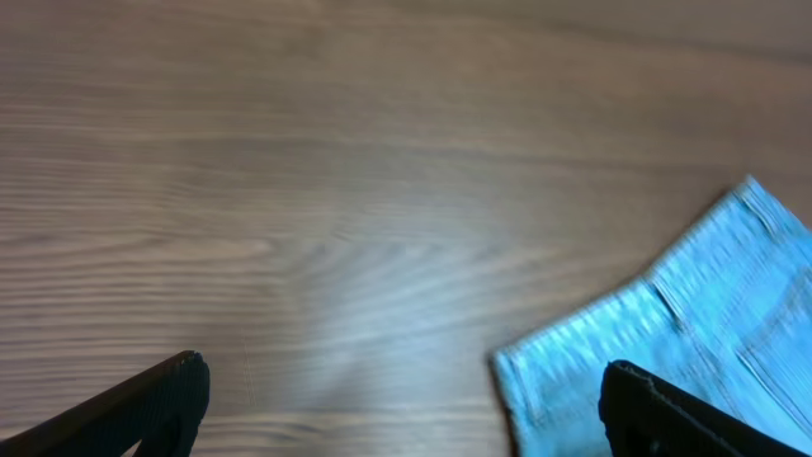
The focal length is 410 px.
lateral move to align with the denim shorts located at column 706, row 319 - 26.7 cm right.
forward reach from the jaw tips to the denim shorts - 22.2 cm.
